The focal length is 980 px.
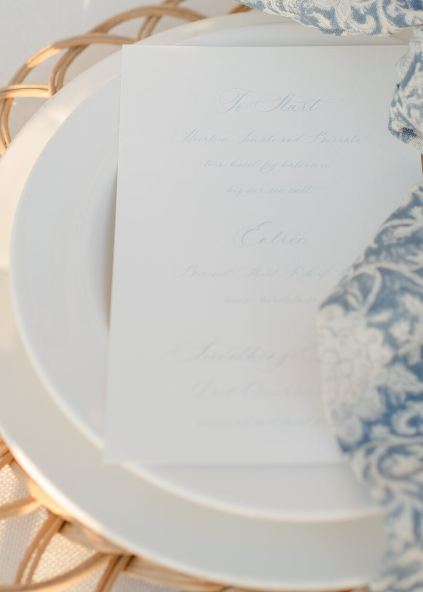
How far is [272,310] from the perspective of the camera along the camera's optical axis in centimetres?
47

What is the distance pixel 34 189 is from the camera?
0.51m

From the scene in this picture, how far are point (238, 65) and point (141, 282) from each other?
0.51ft

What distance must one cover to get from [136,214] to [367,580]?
21cm

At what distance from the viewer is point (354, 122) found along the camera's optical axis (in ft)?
1.76

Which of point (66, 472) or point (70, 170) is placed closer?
point (66, 472)

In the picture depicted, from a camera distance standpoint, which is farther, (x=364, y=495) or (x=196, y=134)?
(x=196, y=134)

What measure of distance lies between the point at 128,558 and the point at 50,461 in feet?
0.20

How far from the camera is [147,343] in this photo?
1.52 ft

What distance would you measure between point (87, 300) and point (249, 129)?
137 millimetres

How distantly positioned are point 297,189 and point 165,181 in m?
0.07

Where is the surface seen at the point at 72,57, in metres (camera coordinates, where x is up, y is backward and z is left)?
(0.15, -0.62, 0.09)

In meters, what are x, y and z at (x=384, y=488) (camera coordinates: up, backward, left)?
(-0.08, -0.40, -0.07)

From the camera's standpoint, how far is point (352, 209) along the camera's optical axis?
1.66ft

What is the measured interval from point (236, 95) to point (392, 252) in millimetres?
153

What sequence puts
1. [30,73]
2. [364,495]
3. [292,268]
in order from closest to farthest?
1. [364,495]
2. [292,268]
3. [30,73]

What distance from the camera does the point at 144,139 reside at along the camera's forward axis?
1.75 feet

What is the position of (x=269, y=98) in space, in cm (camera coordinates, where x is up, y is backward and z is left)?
(11, -55, -3)

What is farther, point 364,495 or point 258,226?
point 258,226

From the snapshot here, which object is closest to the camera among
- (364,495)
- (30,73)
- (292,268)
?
(364,495)

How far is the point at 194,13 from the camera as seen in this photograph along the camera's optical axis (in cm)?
62

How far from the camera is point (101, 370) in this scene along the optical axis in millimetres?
459

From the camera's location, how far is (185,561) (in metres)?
0.42
